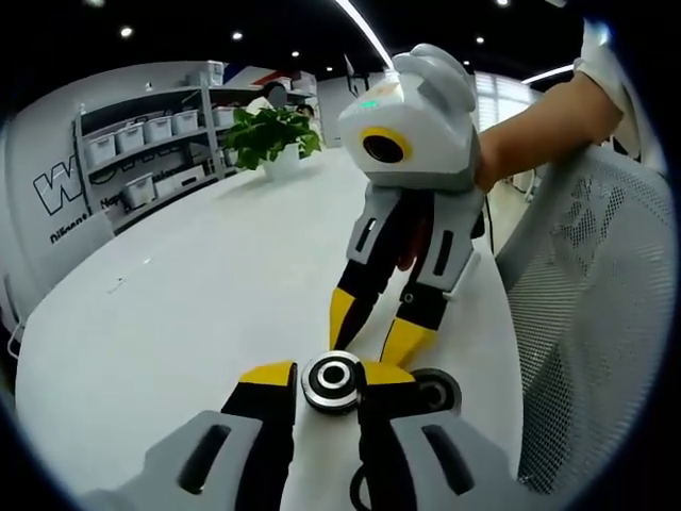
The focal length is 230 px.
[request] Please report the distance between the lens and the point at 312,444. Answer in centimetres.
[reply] around 9.9 centimetres
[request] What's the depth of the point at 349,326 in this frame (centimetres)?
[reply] around 15.3 centimetres
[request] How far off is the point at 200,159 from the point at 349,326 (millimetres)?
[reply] around 2975 millimetres
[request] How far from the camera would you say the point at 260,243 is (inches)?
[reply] around 13.1 inches
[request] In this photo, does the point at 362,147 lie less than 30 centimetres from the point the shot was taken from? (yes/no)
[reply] yes
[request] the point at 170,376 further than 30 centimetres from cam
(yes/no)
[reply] no
